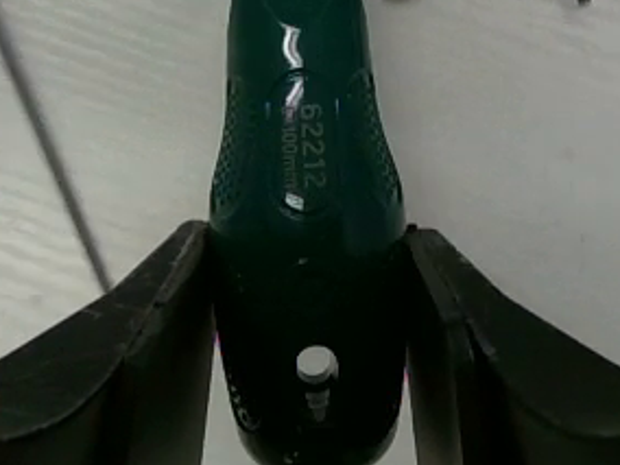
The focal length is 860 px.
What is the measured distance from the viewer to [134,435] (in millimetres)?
86

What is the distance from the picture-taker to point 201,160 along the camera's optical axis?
17.1cm

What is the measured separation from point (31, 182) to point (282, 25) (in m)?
0.072

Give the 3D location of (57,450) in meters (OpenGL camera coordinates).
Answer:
(-0.018, -0.015, -0.062)

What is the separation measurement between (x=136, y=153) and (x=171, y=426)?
78 millimetres

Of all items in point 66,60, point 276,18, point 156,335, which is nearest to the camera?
point 156,335

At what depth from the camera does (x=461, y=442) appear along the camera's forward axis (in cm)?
8.7

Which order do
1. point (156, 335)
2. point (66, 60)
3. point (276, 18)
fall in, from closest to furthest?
point (156, 335) → point (276, 18) → point (66, 60)

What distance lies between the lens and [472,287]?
112 mm

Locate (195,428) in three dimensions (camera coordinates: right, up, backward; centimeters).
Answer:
(-1.6, -2.7, -12.5)

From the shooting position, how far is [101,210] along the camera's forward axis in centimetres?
17.3

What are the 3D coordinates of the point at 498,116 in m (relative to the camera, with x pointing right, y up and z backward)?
(0.038, 0.023, -0.171)

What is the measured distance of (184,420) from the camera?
0.116 meters

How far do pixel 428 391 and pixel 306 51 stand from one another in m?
0.051

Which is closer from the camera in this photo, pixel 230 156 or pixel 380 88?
pixel 230 156

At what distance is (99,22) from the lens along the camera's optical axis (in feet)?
0.532

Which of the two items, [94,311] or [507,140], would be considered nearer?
[94,311]

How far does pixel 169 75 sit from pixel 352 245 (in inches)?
2.35

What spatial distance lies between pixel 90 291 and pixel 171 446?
0.080 meters

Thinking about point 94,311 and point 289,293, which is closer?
point 94,311

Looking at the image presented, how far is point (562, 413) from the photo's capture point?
0.070 metres

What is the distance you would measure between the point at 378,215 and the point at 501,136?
0.053 metres

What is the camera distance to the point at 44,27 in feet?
0.531
